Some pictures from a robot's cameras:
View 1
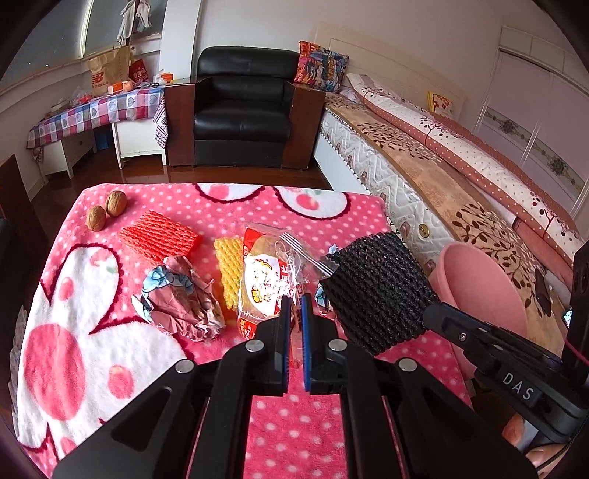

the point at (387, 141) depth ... 738 mm
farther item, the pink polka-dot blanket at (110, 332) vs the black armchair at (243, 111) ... the black armchair
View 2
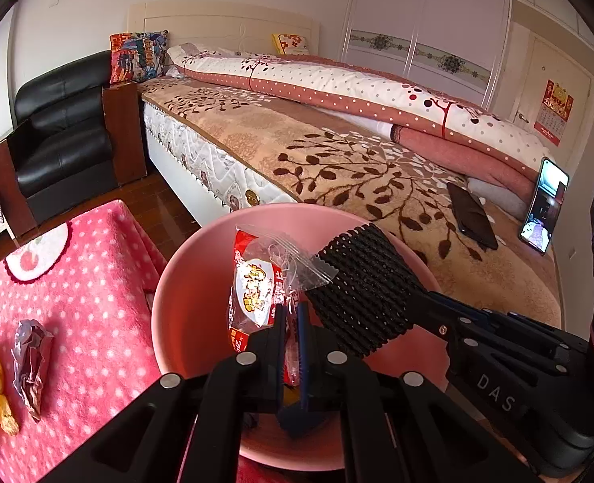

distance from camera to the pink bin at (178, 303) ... 162 mm
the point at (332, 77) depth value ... 515 mm
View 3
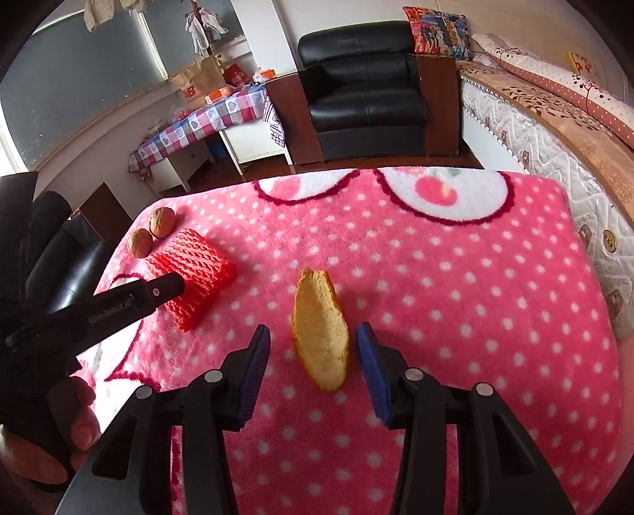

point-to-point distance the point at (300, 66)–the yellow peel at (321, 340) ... 1854 mm
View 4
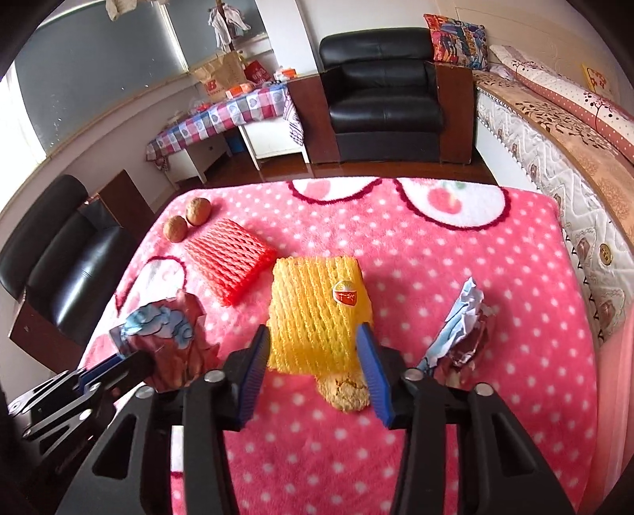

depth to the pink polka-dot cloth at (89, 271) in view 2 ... 177 mm
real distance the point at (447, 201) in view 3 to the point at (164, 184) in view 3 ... 2061 mm
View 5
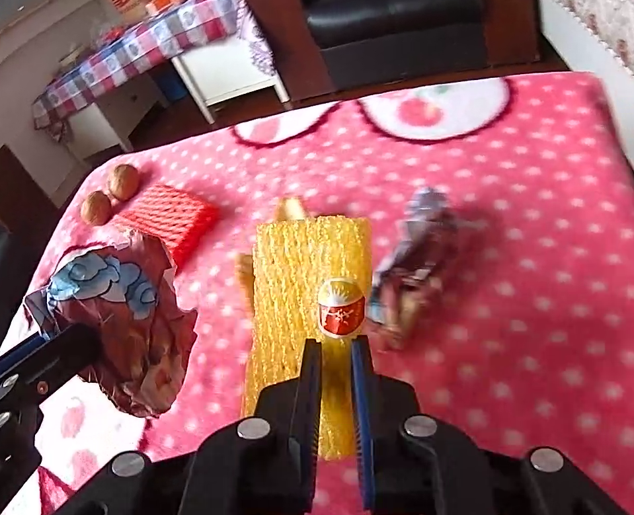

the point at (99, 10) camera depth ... 1918 mm
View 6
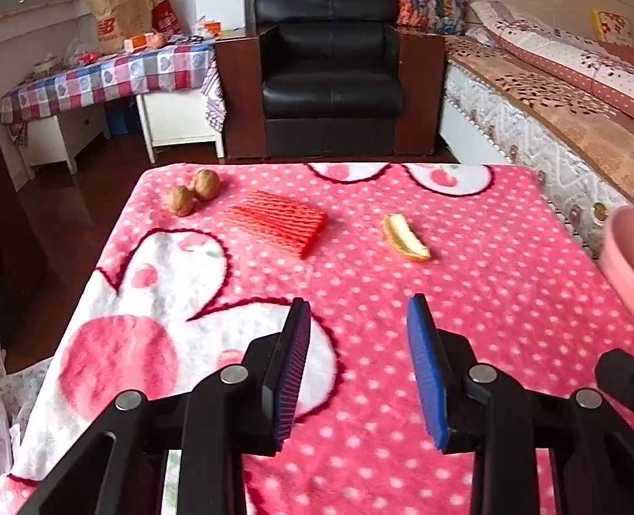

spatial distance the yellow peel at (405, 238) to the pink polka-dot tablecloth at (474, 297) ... 92 mm
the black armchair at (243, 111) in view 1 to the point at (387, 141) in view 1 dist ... 873 mm
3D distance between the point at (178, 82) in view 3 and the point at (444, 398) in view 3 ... 1987 mm
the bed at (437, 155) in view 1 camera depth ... 745 mm
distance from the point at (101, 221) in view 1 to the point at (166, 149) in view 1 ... 1248 mm
